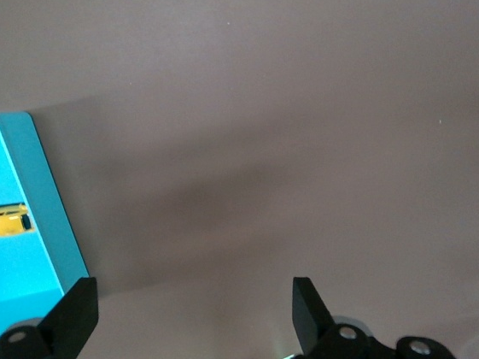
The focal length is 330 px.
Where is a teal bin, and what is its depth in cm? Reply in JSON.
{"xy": [1, 281], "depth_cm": 56.4}
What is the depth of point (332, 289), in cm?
60.1
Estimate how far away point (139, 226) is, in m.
0.55
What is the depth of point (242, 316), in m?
0.61
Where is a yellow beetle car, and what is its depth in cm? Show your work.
Location: (6, 220)
Edges: (1, 205), (4, 236)
Apparent span = sqrt((4 - 1)^2 + (236 - 205)^2) = 31 px
Actual span: about 4.8 cm
Distance from the camera = focal length * actual span / apparent span = 330 * 4.8 / 31 = 51.1 cm
